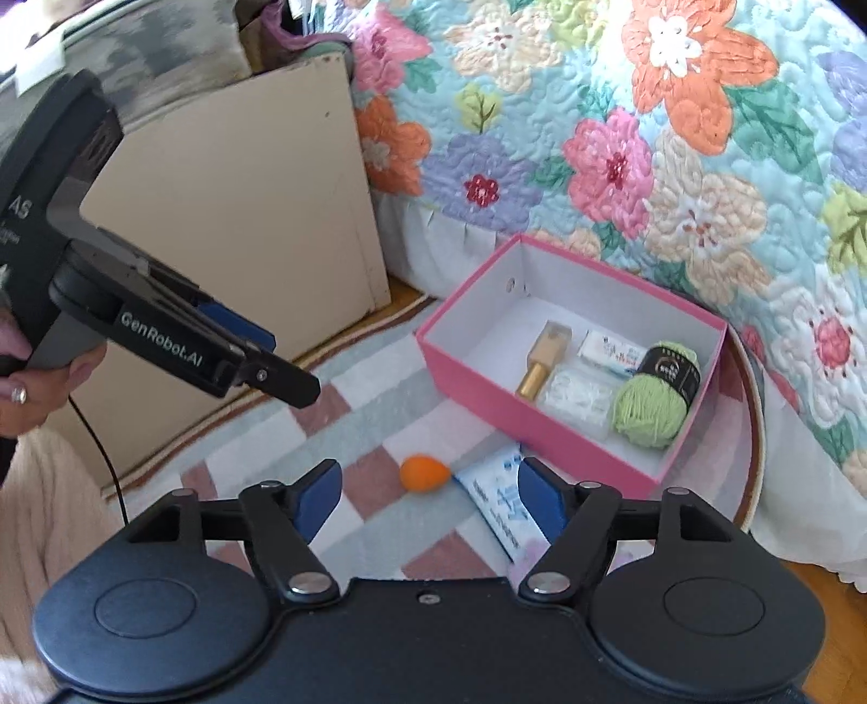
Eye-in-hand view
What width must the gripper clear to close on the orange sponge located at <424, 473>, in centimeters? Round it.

5 centimeters

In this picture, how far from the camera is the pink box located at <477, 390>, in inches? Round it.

16 inches

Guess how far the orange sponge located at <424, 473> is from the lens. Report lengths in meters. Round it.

0.39 meters

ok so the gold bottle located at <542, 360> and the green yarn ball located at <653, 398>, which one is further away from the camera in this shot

the gold bottle

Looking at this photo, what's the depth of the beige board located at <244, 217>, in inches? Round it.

16 inches

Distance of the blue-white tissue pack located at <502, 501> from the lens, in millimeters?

378 millimeters

